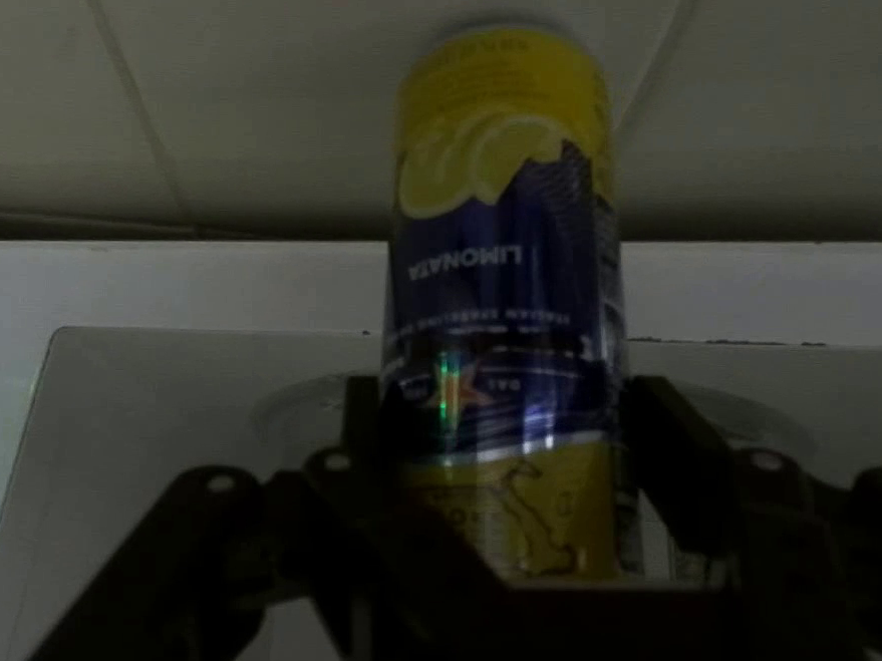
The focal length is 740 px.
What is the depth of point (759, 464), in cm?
12.3
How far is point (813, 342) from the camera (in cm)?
22.8
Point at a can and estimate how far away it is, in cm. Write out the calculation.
Location: (505, 289)
Edge pixels: (386, 313), (621, 297)
Size in pixels = sqrt((621 - 386)^2 + (313 - 297)^2) = 236 px
True size: about 5.1 cm
Depth = focal length * true size / size in pixels = 740 * 5.1 / 236 = 16.0 cm
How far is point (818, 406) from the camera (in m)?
0.27
